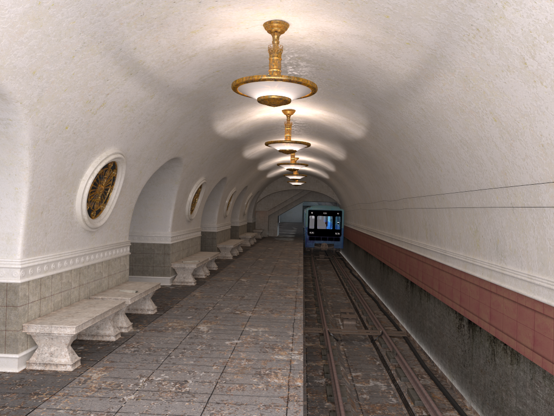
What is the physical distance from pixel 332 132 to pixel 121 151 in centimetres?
636

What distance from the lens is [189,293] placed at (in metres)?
10.3

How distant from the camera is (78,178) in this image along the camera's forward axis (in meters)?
6.21

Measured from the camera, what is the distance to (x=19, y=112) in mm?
4519

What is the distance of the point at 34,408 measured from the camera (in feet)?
14.2

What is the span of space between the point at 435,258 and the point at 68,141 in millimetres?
6551

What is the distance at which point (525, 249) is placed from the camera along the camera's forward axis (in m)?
5.32

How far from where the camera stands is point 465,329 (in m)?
7.58

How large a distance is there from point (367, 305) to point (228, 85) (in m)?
8.17

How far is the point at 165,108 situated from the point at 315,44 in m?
2.52

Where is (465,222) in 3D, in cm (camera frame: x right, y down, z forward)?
(283, 22, 721)

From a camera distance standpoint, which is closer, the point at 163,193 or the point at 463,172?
the point at 463,172

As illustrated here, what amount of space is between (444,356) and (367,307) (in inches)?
197

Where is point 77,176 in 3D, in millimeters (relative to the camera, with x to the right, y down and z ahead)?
(-2561, -406, 6147)

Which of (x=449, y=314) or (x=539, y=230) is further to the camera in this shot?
(x=449, y=314)

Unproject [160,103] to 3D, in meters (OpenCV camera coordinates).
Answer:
(-1.69, -1.52, 6.98)

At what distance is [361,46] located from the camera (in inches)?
229

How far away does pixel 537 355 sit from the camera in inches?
199

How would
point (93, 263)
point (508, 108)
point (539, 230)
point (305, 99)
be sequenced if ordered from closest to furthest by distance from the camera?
point (508, 108) < point (539, 230) < point (93, 263) < point (305, 99)

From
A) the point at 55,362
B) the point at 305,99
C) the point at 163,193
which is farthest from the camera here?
the point at 163,193

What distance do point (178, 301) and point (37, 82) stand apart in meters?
5.75

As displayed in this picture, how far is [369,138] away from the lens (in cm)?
1038
